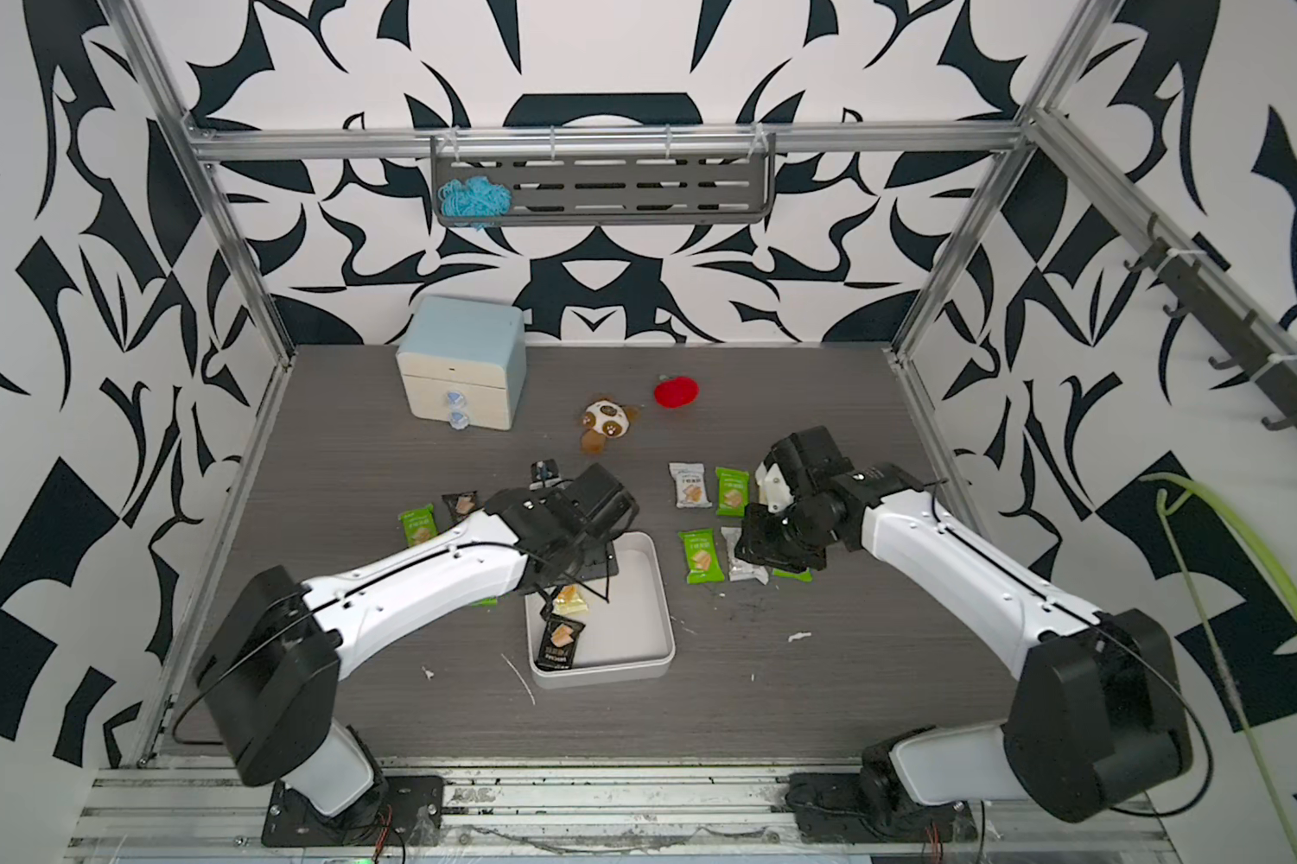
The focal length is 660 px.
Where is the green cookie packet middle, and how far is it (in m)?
(699, 545), 0.955 m
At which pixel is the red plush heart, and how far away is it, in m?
(679, 392), 1.140 m
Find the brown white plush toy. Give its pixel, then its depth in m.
(605, 418), 1.082 m
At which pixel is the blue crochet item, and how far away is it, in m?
(478, 200), 0.925 m
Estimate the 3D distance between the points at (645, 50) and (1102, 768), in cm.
87.1
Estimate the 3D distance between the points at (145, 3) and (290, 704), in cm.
87.6
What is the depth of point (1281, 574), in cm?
57.9
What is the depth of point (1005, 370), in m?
0.993
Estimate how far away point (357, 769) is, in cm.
61.3
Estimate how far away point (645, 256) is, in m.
1.134
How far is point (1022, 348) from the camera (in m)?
0.961
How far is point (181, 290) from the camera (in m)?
0.962
